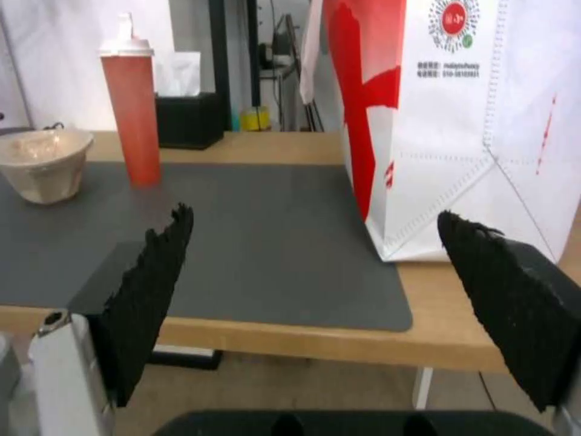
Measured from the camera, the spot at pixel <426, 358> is 276 millimeters away.
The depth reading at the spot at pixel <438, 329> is 281 millimeters.
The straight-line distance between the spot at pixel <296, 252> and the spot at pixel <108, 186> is 384 millimeters.
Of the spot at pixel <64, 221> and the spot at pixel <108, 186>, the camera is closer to the spot at pixel <64, 221>.
